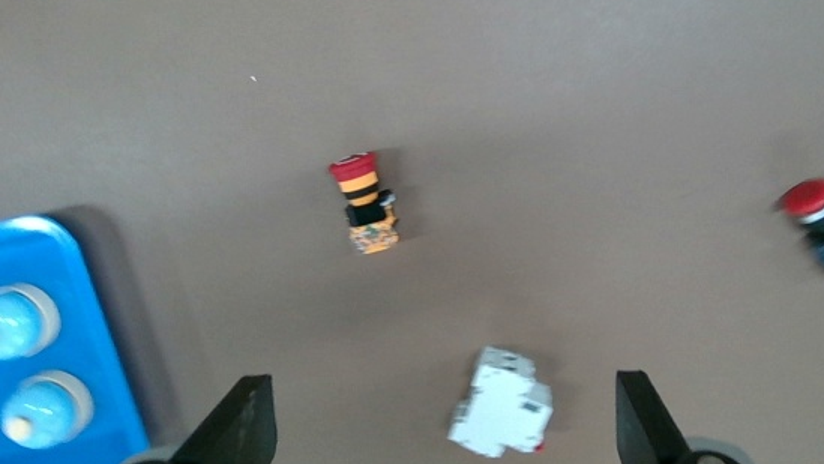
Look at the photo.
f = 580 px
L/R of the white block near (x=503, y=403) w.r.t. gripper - Right.
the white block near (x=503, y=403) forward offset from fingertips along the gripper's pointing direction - 0.289 metres.
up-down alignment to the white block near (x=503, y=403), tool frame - 0.162 metres down.
